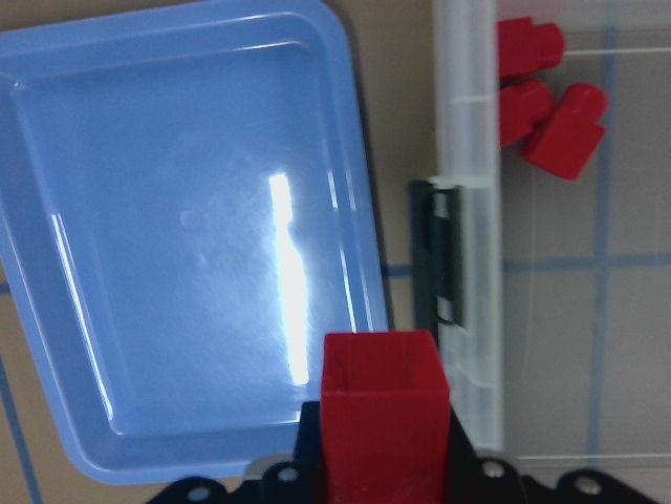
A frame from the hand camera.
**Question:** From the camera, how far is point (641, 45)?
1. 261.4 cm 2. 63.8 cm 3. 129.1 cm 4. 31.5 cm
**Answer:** 4.

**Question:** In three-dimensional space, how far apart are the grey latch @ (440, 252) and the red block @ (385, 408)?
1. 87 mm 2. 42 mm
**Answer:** 1.

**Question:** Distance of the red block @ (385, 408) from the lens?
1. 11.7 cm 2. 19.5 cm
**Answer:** 1.

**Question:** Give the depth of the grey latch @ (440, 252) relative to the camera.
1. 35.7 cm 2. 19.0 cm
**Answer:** 2.

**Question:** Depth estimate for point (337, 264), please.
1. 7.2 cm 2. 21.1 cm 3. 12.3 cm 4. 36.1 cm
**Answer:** 4.

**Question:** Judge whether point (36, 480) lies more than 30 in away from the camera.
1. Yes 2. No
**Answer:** 2.

